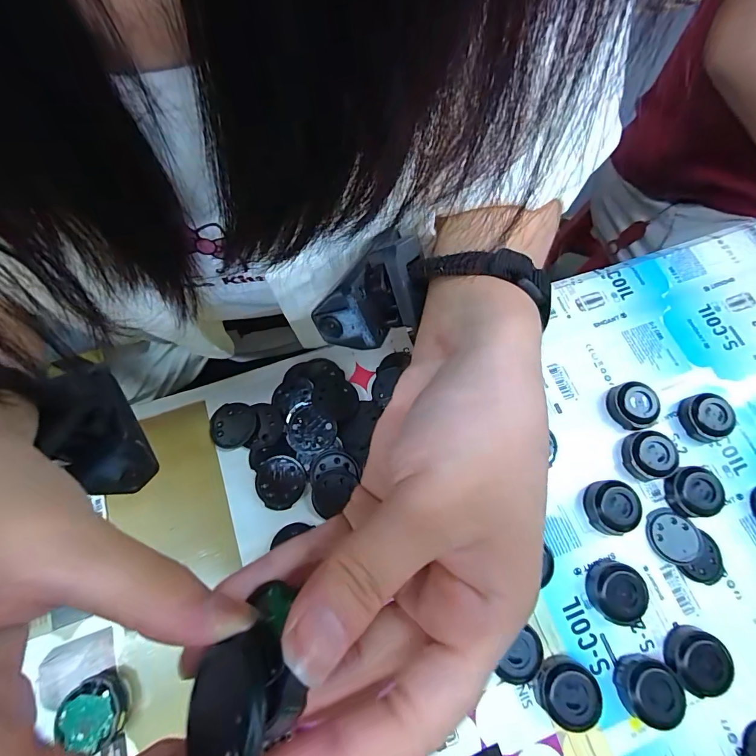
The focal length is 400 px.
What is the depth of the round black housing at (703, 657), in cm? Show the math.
Endpoints: (698, 628), (699, 697)
Actual size ~ 3.7 cm
Size in the image = sqrt((699 - 698)**2 + (697 - 628)**2) = 69 px
Distance from the camera = focal length * actual size / size in the image = 400 * 3.7 / 69 = 21.4 cm
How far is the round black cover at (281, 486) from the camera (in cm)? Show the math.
Endpoints: (281, 455), (281, 510)
Actual size ~ 3.4 cm
Size in the image = 510 - 455 = 55 px
Distance from the camera = focal length * actual size / size in the image = 400 * 3.4 / 55 = 24.7 cm
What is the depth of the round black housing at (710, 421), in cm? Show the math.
Endpoints: (676, 414), (735, 414)
Actual size ~ 3.9 cm
Size in the image = 735 - 676 = 59 px
Distance from the camera = focal length * actual size / size in the image = 400 * 3.9 / 59 = 26.4 cm
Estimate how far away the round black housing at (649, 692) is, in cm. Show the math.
Endpoints: (649, 657), (649, 727)
Actual size ~ 3.6 cm
Size in the image = 727 - 657 = 70 px
Distance from the camera = focal length * actual size / size in the image = 400 * 3.6 / 70 = 20.6 cm
